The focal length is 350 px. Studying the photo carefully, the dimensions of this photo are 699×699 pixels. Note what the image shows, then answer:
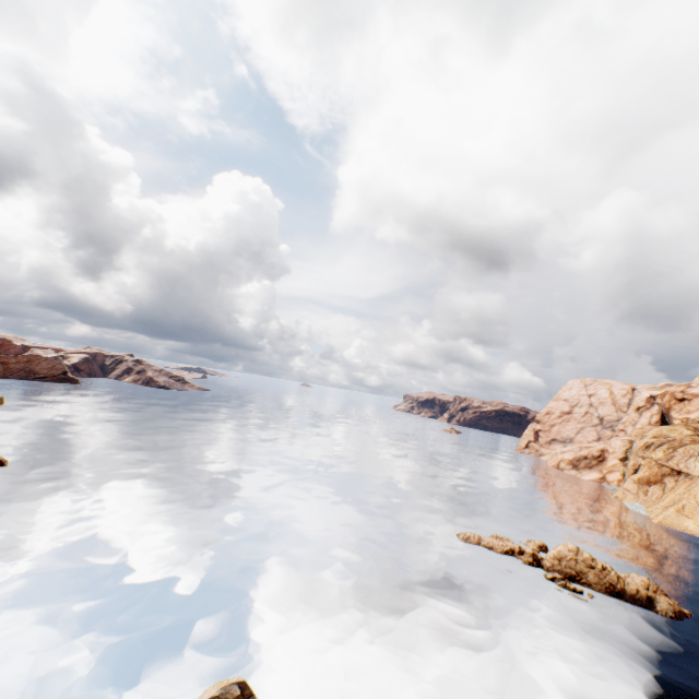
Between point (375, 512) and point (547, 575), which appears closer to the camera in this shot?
point (547, 575)

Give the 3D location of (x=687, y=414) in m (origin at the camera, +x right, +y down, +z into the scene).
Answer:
(74.11, 14.25, 76.62)

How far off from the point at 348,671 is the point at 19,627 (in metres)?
15.8

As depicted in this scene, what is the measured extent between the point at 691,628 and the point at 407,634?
22.8 metres

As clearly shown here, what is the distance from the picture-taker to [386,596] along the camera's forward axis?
23562 mm

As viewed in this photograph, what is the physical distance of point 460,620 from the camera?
73.2ft

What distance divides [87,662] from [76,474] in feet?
86.9

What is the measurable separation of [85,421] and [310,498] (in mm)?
45396

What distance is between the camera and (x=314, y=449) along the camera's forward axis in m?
66.3

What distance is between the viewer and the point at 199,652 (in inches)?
659

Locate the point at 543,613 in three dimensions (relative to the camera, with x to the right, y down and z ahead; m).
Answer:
(13.64, 18.56, 24.59)

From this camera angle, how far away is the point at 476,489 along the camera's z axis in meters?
55.9

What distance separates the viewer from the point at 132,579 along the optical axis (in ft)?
69.5

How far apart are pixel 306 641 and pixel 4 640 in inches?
540

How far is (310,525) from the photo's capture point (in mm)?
32688

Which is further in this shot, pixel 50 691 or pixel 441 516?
pixel 441 516

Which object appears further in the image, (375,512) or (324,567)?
(375,512)

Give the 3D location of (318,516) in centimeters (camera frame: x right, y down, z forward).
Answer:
(-314, 1680, 3525)

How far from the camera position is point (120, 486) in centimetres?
3466

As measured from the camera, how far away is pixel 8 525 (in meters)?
24.8

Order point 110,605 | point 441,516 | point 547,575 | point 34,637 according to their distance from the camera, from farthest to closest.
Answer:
point 441,516 > point 547,575 > point 110,605 > point 34,637

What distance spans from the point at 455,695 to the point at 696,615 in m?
25.4

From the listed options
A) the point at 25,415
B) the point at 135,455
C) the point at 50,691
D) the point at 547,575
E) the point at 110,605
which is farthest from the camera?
the point at 25,415
